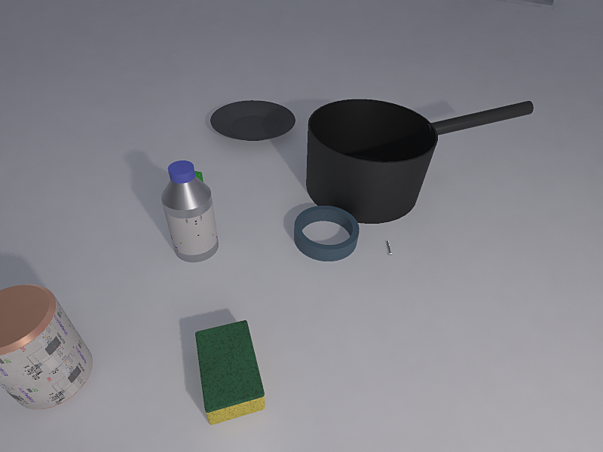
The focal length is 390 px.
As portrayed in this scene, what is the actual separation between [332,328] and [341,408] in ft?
0.307

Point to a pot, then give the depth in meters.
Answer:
(381, 142), 0.713 meters

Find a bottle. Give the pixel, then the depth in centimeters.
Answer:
(189, 214), 47.3 centimeters

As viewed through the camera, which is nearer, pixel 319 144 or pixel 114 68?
pixel 319 144

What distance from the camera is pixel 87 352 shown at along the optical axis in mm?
405

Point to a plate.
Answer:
(252,120)

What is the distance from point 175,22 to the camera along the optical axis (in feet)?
4.354

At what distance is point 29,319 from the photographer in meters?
0.330

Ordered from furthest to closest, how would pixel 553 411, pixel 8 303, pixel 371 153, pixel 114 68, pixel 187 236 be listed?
pixel 114 68
pixel 371 153
pixel 187 236
pixel 553 411
pixel 8 303

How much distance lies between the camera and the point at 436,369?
430mm

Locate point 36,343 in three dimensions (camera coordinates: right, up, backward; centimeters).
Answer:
(-22.4, -9.9, -32.6)

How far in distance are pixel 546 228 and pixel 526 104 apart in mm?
202

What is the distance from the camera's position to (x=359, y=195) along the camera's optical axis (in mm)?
568

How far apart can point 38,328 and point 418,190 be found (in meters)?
0.518

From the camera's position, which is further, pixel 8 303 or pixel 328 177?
pixel 328 177

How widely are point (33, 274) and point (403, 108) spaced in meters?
0.605

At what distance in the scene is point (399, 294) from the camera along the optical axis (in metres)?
0.506

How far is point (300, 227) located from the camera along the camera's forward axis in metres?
0.557

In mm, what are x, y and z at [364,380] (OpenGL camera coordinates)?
(68, -168, -417)

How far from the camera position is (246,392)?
36.6 cm
